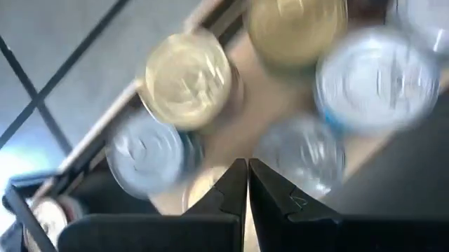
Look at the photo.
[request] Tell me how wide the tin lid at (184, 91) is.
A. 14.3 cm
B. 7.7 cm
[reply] B. 7.7 cm
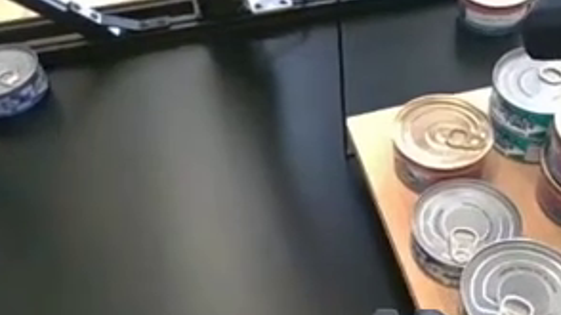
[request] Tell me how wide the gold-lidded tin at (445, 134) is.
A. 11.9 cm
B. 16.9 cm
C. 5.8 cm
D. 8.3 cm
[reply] D. 8.3 cm
